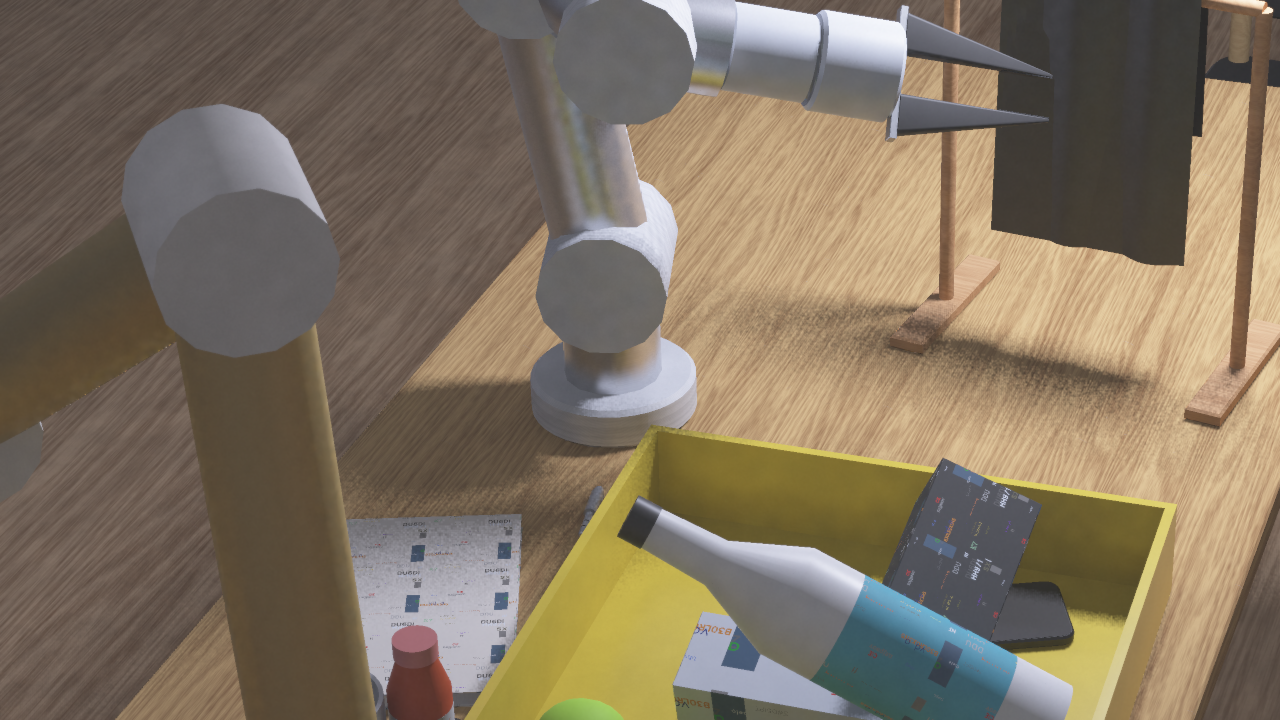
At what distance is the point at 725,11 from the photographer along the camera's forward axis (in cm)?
217.5

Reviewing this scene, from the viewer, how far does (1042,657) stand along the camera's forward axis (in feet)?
6.912

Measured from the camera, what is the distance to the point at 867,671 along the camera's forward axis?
1863 millimetres

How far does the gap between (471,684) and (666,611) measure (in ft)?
0.549

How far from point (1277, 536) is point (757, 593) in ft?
6.973

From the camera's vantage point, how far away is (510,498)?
231.4 centimetres

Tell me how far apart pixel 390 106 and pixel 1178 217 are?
2.834 meters

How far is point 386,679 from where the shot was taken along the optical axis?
2.095 m

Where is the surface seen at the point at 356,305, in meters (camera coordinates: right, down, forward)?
(-0.426, -0.082, 4.468)

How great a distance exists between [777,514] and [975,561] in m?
0.289

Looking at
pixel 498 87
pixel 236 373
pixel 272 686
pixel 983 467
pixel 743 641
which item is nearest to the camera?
pixel 236 373

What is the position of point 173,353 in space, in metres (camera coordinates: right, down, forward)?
(-0.684, -0.010, 4.364)

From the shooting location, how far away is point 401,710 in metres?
1.942

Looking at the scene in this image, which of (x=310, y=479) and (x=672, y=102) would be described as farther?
(x=672, y=102)

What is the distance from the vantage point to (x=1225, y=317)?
251.5 cm

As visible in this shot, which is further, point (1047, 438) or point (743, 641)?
point (1047, 438)

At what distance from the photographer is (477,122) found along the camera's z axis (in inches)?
196.56
